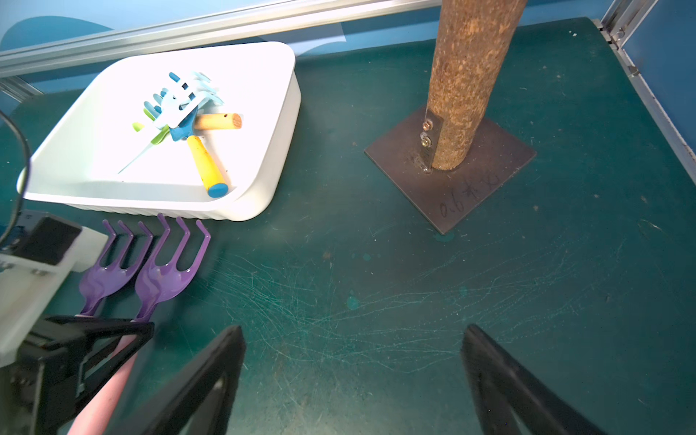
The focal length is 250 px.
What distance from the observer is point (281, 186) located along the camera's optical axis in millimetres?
334

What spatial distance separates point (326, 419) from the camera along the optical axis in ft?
0.728

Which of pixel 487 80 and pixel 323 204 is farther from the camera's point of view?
pixel 323 204

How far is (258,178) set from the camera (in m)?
0.267

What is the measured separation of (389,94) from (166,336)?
411 mm

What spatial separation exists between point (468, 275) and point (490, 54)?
0.594ft

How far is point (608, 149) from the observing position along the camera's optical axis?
27.7 centimetres

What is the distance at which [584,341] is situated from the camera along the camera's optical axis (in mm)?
213

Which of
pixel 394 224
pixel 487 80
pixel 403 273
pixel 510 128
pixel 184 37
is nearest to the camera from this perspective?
pixel 487 80

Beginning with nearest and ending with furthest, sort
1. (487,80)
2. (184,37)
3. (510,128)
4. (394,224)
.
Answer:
1. (487,80)
2. (394,224)
3. (510,128)
4. (184,37)

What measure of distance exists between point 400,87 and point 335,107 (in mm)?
104

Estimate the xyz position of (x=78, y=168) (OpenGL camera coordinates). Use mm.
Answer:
(-405, 69, -363)

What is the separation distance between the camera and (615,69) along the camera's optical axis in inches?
12.49

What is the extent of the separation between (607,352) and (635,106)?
276 mm

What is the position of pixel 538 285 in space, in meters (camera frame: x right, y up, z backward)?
(0.181, -0.060, -0.236)

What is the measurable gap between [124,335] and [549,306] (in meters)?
0.406

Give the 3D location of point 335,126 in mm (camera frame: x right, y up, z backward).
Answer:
(-18, 128, -363)

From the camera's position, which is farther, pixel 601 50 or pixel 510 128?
pixel 601 50

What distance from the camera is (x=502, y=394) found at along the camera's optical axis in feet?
0.250

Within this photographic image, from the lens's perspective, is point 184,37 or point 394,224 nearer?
point 394,224

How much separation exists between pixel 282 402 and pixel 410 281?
161mm

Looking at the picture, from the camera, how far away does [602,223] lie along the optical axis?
0.248 meters

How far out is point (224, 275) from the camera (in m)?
0.293
